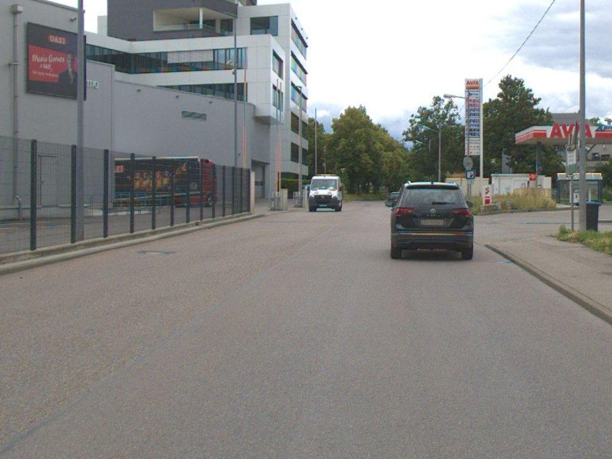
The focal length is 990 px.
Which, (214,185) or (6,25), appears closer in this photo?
(214,185)

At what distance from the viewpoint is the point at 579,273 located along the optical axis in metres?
16.8

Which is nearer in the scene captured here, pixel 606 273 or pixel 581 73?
pixel 606 273

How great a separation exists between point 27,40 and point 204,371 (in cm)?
3979

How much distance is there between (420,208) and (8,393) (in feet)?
44.4

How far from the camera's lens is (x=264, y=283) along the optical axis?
53.1 feet

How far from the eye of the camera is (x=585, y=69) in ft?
86.8

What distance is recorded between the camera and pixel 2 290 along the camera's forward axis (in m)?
15.0

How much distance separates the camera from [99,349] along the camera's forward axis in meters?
9.79

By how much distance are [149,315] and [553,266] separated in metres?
8.83

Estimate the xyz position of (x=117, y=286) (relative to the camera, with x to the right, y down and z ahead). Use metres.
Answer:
(-2.86, 0.82, 15.63)

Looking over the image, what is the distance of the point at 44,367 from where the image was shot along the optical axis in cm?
878

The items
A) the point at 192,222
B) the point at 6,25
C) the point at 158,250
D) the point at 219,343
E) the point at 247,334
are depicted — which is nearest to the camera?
the point at 219,343

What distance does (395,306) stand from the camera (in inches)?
510

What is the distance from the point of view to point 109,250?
925 inches

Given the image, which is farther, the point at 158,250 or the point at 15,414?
the point at 158,250

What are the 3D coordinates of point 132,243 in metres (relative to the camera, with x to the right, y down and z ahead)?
(-4.41, 0.33, 26.01)

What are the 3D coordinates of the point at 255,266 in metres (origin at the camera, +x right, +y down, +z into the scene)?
(-0.95, 0.68, 19.31)

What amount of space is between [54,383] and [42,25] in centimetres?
4075

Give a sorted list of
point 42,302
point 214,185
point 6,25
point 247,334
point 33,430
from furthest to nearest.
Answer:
point 6,25
point 214,185
point 42,302
point 247,334
point 33,430

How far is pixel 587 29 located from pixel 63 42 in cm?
2861

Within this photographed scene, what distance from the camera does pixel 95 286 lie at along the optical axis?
15.5 metres

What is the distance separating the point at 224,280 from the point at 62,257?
19.0ft
